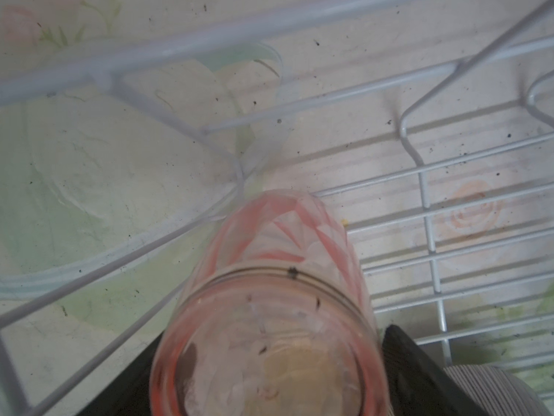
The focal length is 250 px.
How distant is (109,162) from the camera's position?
6.83 inches

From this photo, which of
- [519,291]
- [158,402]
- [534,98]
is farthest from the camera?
[519,291]

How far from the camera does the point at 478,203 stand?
0.544 feet

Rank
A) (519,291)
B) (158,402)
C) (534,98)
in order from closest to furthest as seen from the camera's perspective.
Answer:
(158,402), (534,98), (519,291)

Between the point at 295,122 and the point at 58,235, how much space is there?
7.28 inches

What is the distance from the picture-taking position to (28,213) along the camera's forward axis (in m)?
0.182

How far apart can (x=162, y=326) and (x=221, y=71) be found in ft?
0.579

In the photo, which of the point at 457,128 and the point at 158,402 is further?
the point at 457,128

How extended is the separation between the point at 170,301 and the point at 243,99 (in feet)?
0.475

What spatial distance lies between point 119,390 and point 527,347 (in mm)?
257

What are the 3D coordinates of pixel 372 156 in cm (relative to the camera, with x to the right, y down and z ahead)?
(6.4, -3.3, 16.4)

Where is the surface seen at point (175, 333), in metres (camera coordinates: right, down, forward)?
(-0.026, 0.030, 0.065)

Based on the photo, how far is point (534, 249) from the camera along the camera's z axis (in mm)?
169

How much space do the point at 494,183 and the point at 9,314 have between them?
362mm

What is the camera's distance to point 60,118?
0.559 feet

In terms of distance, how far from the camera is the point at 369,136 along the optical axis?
162 millimetres

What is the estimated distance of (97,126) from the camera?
17.0 centimetres

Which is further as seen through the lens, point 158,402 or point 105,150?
point 105,150

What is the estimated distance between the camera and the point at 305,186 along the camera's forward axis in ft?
0.557

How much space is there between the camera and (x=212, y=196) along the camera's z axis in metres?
0.174

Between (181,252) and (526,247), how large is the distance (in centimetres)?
24.2

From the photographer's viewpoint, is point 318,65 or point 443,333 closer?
point 318,65

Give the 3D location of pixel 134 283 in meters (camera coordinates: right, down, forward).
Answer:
(-0.104, 0.052, 0.187)
